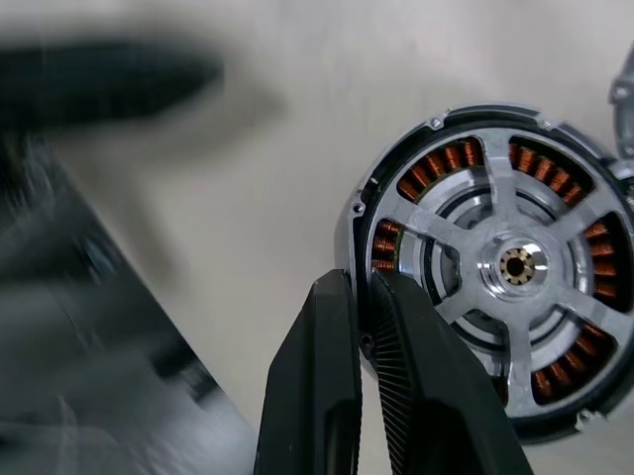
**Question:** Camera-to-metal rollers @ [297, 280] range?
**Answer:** not found

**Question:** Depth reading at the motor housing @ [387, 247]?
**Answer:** ~9.9cm

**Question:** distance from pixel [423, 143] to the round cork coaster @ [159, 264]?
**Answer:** can't see any round cork coaster

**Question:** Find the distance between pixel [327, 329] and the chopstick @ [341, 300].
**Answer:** chopstick not found

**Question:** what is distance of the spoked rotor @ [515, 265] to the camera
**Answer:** ~9.3cm

